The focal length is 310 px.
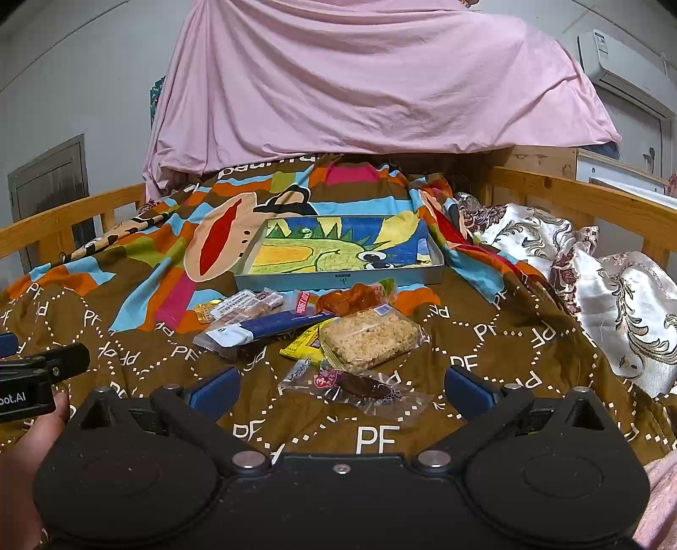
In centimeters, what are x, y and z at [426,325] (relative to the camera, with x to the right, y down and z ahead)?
(10.0, 4.1, 36.5)

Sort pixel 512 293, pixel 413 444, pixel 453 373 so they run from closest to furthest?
pixel 453 373
pixel 413 444
pixel 512 293

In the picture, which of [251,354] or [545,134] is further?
[545,134]

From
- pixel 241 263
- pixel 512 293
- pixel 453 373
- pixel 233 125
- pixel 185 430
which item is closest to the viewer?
pixel 185 430

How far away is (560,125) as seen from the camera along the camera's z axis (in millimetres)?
630

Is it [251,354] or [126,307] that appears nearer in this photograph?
[251,354]

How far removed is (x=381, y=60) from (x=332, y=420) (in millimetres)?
958

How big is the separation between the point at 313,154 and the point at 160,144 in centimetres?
56.5

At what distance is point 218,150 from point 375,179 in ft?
1.864

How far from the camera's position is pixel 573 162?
1.587 ft

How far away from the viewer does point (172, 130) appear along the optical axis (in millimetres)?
892

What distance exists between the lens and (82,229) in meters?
1.256

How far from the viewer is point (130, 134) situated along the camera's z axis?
110.1 cm

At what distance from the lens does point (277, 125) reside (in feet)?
2.935

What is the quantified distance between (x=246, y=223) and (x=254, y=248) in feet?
0.346

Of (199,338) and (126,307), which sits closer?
(199,338)

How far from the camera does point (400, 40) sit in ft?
2.348

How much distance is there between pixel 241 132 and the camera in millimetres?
914

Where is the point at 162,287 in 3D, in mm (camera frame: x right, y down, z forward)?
(-306, -7, 477)

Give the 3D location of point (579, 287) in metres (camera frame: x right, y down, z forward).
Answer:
(0.303, -0.005, 0.322)

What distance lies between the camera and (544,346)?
0.933 feet

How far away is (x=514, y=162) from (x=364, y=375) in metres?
0.745

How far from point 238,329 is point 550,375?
1.076ft
